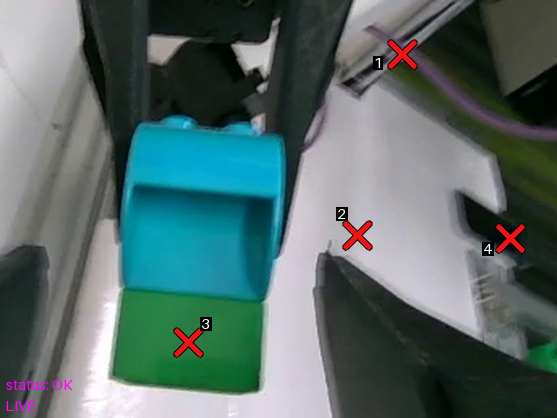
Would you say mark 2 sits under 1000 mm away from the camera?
Yes
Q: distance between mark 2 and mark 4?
325 mm
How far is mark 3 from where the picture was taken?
133 mm
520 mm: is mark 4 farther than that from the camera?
Yes
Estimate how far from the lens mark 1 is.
842 mm
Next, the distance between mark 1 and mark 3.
766 mm
